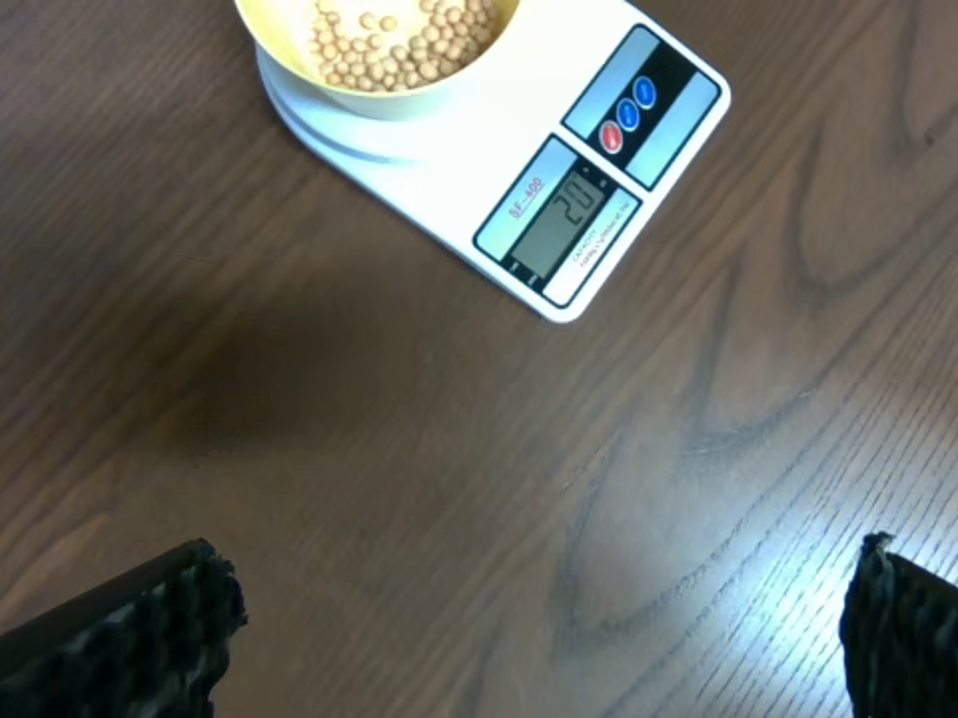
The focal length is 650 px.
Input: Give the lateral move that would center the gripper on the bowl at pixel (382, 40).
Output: left 2.8 inches
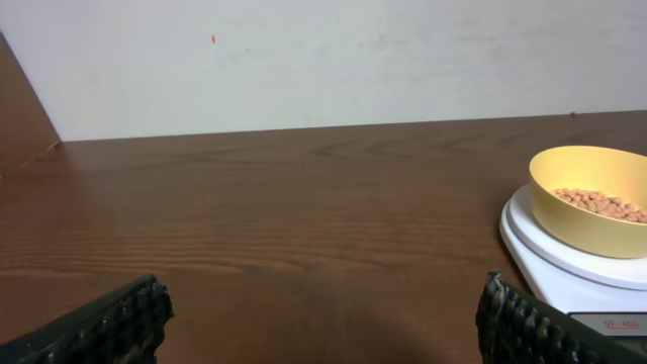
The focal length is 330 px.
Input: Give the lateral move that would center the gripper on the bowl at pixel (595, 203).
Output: right 9.5 inches
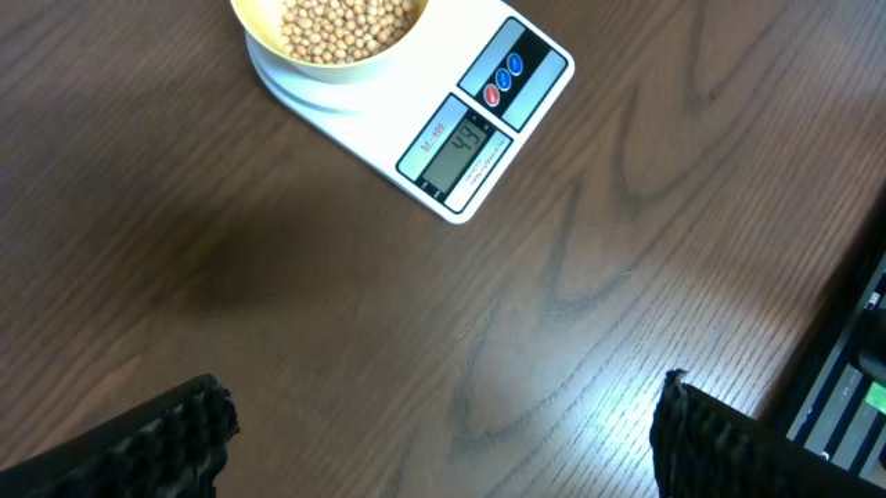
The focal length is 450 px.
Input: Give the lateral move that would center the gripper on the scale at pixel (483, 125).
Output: right 1.0 inches
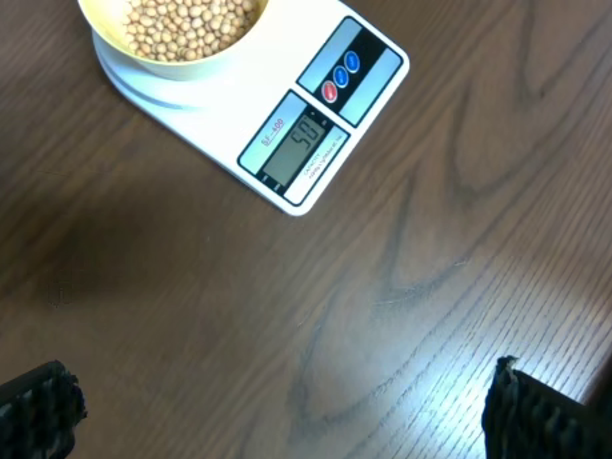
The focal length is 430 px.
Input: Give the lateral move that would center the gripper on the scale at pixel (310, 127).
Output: right 0.7 inches
